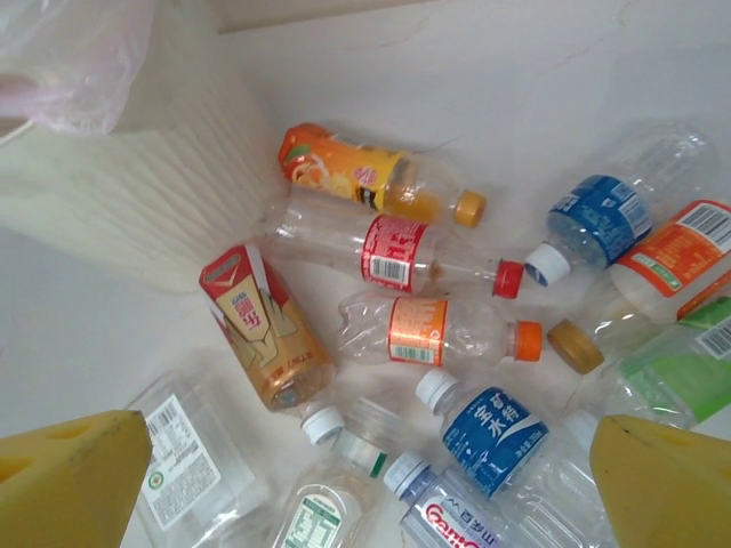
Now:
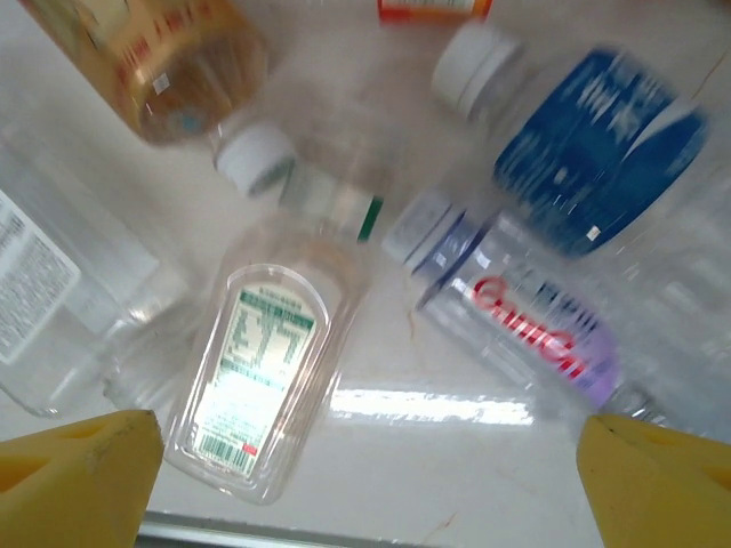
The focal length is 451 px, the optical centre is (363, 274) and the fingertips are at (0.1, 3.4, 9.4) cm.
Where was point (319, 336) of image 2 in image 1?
[342, 530]
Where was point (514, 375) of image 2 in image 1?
out of view
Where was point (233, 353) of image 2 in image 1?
[293, 536]
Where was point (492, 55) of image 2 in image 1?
[442, 386]
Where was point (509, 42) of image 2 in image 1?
[452, 380]
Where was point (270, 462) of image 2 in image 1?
out of view
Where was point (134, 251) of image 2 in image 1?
[245, 469]
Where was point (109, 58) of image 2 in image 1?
[264, 374]
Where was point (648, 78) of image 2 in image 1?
[510, 406]
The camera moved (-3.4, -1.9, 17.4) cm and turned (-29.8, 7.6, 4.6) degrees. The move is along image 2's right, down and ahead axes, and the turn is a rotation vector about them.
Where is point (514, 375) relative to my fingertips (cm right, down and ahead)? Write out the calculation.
Match in image 1: out of view, so can't triangulate
Estimated depth ≈ 16.9 cm
Right of the camera = (x - centre x) * depth / focal length = (514 - 363) * 16.9 / 451 = 5.7 cm
Down from the camera = (y - centre y) * depth / focal length = (375 - 274) * 16.9 / 451 = 3.8 cm
From the fingertips = (right, down, depth) - fingertips = (5.7, 3.8, 16.9) - (0.1, 3.4, 9.4) = (5.6, 0.4, 7.5) cm
Would the fingertips close on that exact spot? no
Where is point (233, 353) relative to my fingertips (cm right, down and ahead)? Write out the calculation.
Match in image 1: (293, 536)
Lens distortion: too large to triangulate
Estimated depth ≈ 17.0 cm
Right of the camera = (x - centre x) * depth / focal length = (233 - 363) * 17.0 / 451 = -4.9 cm
Down from the camera = (y - centre y) * depth / focal length = (353 - 274) * 17.0 / 451 = 3.0 cm
From the fingertips = (right, down, depth) - fingertips = (-4.9, 3.0, 17.0) - (0.1, 3.4, 9.4) = (-5.0, -0.4, 7.6) cm
Would the fingertips close on that exact spot? no
